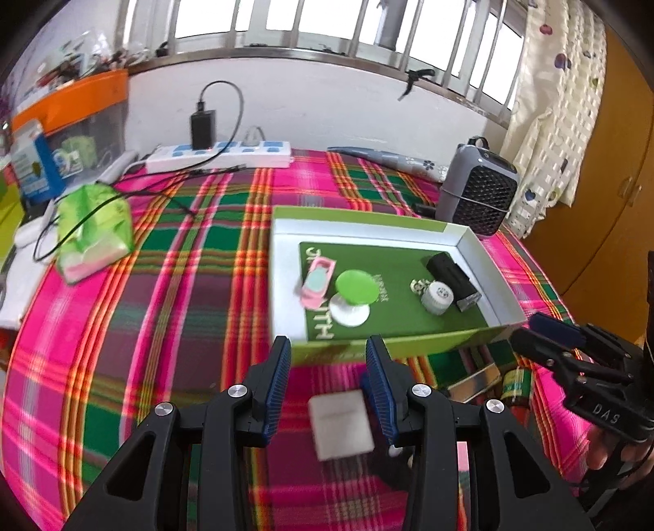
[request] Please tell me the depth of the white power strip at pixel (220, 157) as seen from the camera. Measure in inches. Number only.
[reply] 13.4
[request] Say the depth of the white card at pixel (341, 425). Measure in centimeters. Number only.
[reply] 12.6
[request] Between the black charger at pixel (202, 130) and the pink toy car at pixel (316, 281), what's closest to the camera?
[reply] pink toy car
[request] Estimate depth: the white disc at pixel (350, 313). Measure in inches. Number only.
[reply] 7.8
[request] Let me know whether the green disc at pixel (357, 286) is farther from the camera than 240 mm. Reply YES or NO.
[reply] NO
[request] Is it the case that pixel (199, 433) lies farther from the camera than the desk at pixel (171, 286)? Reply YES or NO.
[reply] NO
